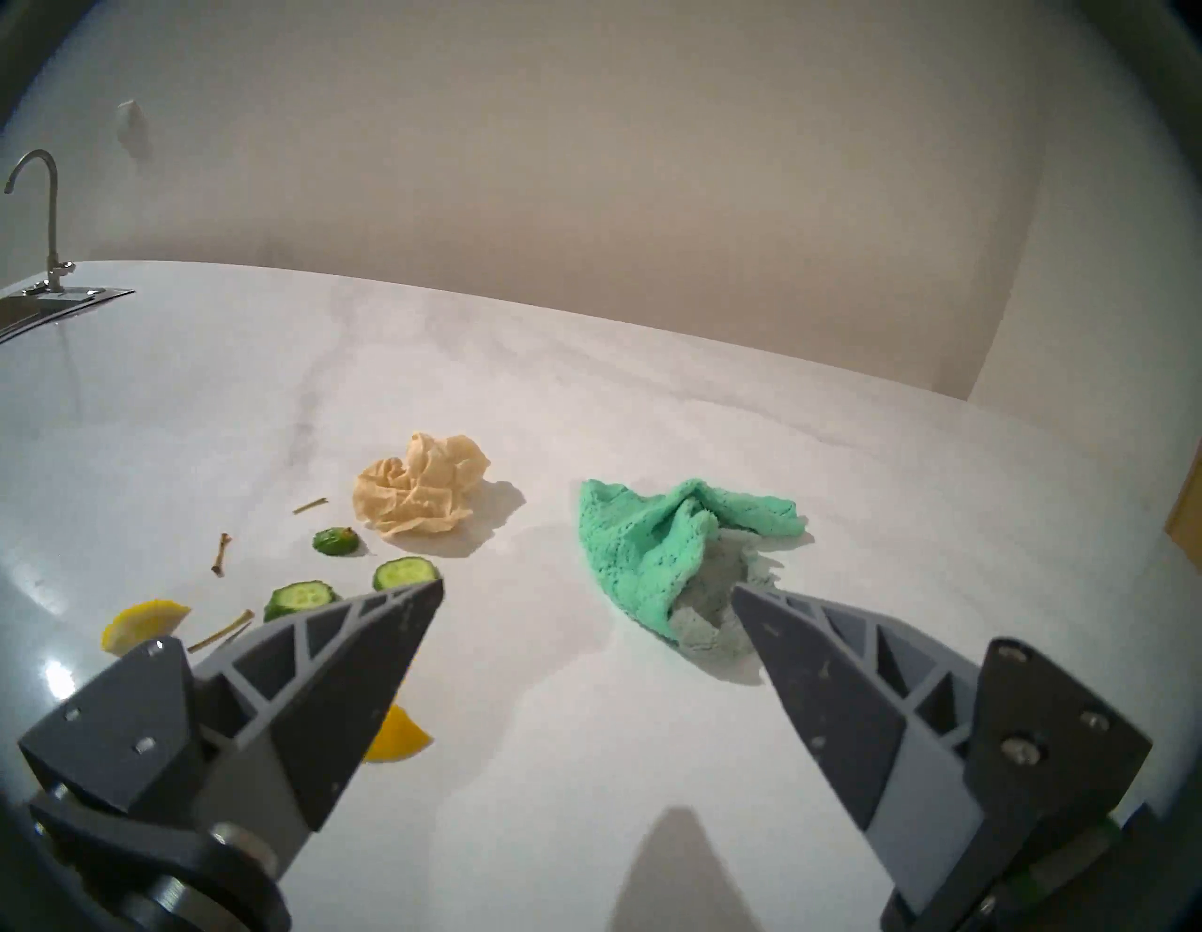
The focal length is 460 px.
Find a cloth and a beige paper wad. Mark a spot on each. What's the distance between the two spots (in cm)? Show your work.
Cloth: at (658, 547), depth ~ 23.7 cm
Beige paper wad: at (419, 485), depth ~ 23.4 cm
Difference in the image plane ~ 12.8 cm
Depth difference = 23.7 - 23.4 = 0.3 cm
Total distance = sqrt(difference in the image plane**2 + depth difference**2) = sqrt(12.8**2 + 0.3**2) = 12.8 cm
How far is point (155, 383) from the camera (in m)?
0.335
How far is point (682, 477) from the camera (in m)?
0.334
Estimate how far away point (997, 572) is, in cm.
28.1
